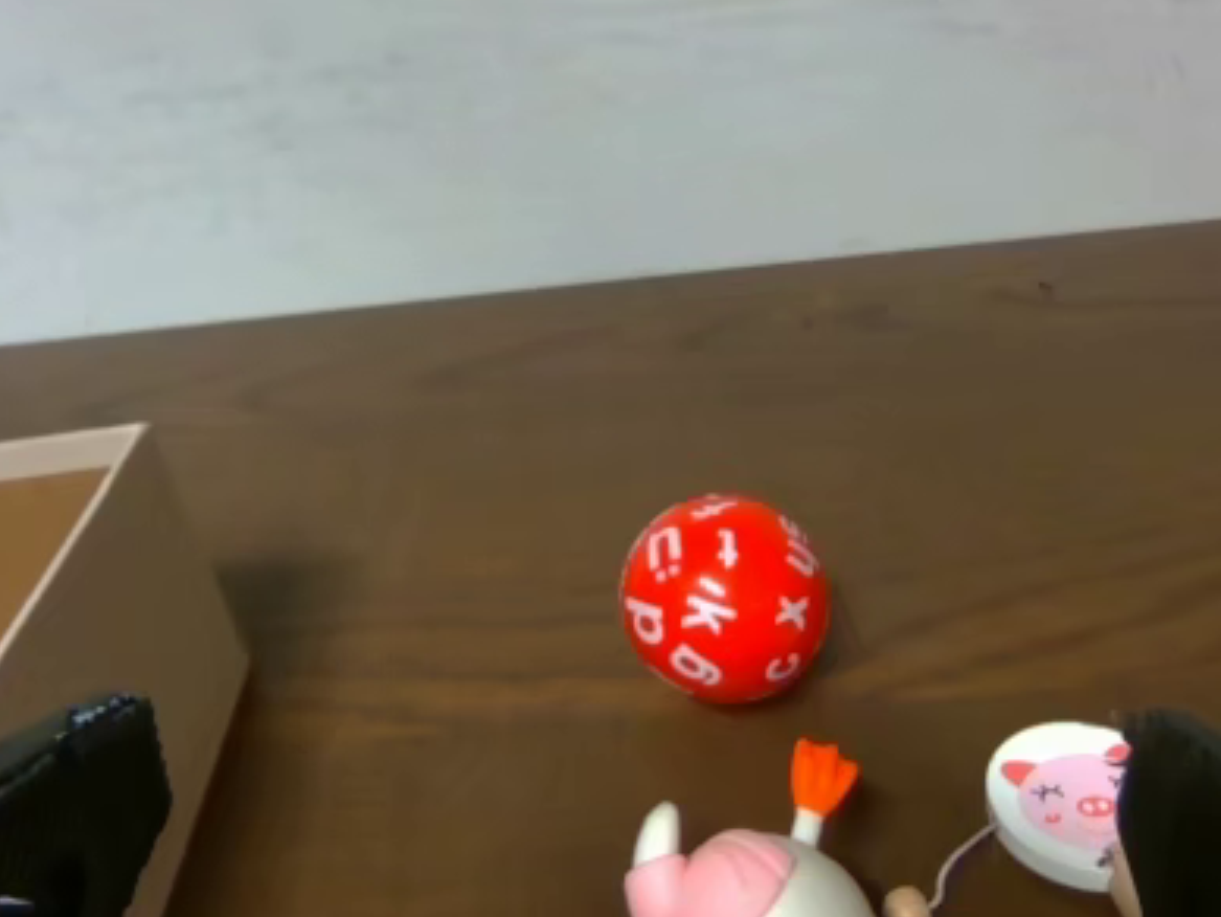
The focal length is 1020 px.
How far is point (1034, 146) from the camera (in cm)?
57.0
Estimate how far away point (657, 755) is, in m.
0.307
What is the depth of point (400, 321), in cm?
60.4
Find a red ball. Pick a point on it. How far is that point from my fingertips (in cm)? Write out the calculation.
Where the fingertips would meet: pixel (625, 784), depth ≈ 9.5 cm
Red ball: pixel (723, 576), depth ≈ 28.5 cm
Forward = object depth − fingertip depth = 28.5 − 9.5 = 19.0 cm
Right of the fingertips ≈ 2.7 cm
Down from the fingertips ≈ 1.1 cm
Distance = √(forward² + right² + down²) = √(19.0² + 2.7² + 1.1²) = 19.2 cm
